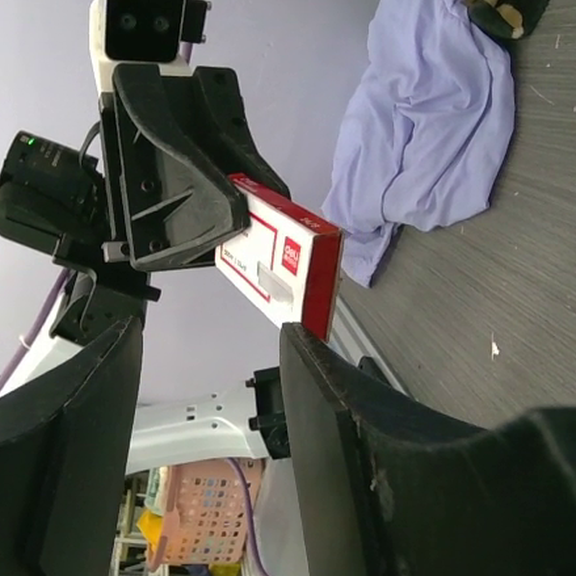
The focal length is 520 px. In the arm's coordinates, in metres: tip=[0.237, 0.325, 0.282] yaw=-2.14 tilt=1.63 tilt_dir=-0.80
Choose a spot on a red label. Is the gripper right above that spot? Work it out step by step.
Red label: at (290, 248)
Going straight down, the gripper lands: right of the image
Offset right in the image: about 0.020 m (as if seen from straight overhead; perspective puts the point's pixel left of the landing spot)
Offset up in the image: about 0.022 m
Image right, in the arm's axes = (cos(yaw), sin(yaw)) = (cos(-2.14), sin(-2.14)) = (-0.539, -0.842)
Image up, in the arm's axes = (-sin(yaw), cos(yaw)) = (0.842, -0.539)
Move = offset right * image right + offset up * image up = 0.020 * (-0.539, -0.842) + 0.022 * (0.842, -0.539) = (0.008, -0.029) m
Goal = tip + move = (0.237, 0.325) + (0.008, -0.029) = (0.245, 0.296) m
Length of the move = sqrt(0.008^2 + (-0.029)^2) = 0.030 m
Lined up (within 0.02 m)? 0.030 >= 0.02, so no
